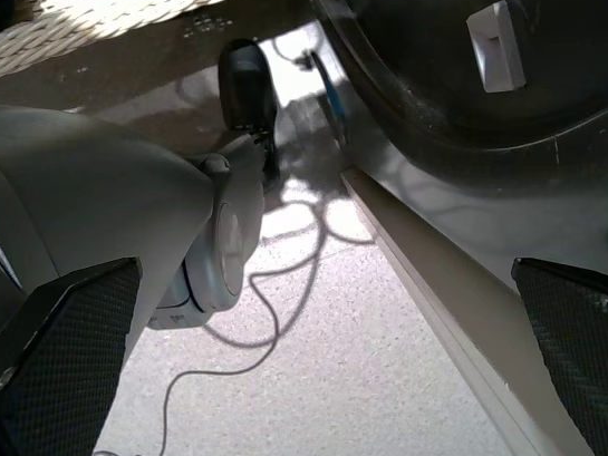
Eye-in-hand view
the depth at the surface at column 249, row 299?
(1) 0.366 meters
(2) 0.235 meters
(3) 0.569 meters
3
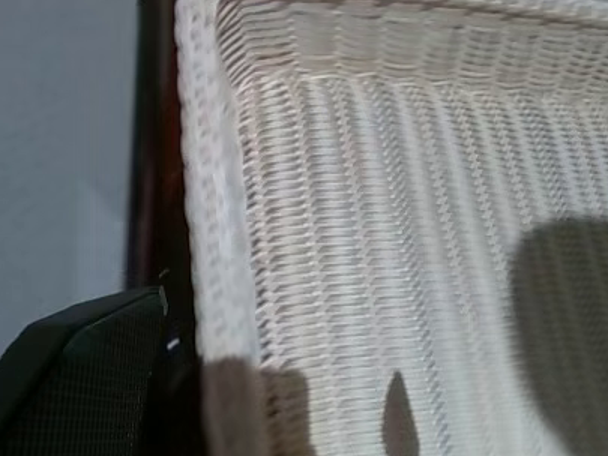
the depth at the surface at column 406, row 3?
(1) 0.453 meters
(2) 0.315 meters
2
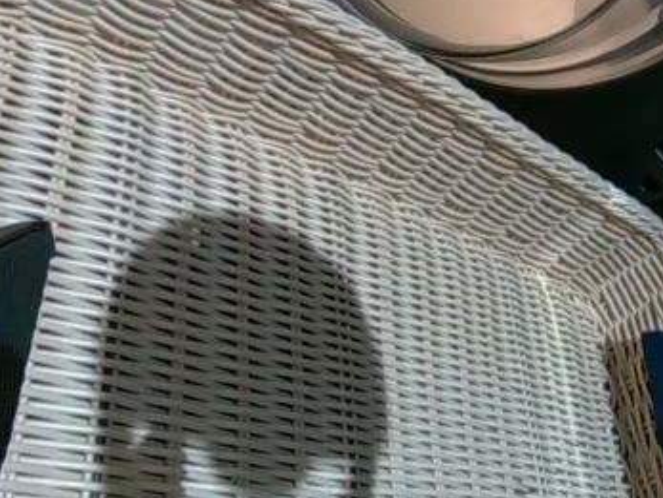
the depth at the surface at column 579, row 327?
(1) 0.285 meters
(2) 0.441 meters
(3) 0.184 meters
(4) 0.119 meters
2
